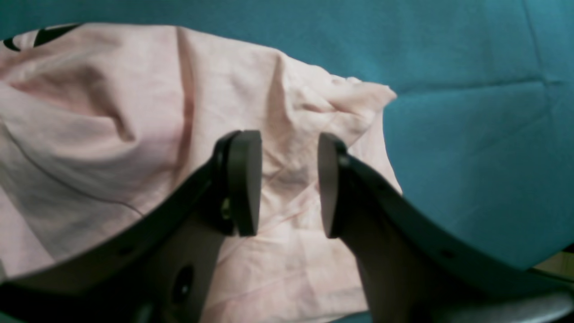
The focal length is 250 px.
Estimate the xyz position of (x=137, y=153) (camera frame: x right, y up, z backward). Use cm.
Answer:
(-7.4, 0.4, -12.0)

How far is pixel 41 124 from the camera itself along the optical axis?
0.353 feet

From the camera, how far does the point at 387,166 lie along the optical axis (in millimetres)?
180

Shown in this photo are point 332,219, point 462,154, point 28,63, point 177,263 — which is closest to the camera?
point 177,263

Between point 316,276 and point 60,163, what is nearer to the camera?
point 60,163

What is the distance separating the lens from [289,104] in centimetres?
13.9

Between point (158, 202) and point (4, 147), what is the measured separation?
69 mm

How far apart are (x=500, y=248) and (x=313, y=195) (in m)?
0.18

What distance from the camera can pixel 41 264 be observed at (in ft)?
0.41

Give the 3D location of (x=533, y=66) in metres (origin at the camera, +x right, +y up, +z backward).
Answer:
(0.240, 0.093, -0.235)

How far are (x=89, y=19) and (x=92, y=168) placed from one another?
10.2 cm

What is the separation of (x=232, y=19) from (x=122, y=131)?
10.5 centimetres

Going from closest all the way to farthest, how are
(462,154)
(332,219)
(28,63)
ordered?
(332,219)
(28,63)
(462,154)

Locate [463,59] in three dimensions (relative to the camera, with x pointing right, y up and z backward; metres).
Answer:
(0.154, 0.089, -0.213)

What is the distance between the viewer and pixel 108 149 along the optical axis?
11.4cm

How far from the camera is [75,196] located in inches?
4.58

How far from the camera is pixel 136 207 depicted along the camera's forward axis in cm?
14.0

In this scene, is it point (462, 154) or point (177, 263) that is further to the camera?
point (462, 154)

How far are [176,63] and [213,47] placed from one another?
0.02 m

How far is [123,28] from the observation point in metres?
0.14

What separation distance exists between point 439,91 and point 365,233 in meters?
0.18

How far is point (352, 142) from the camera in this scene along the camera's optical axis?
0.447 ft
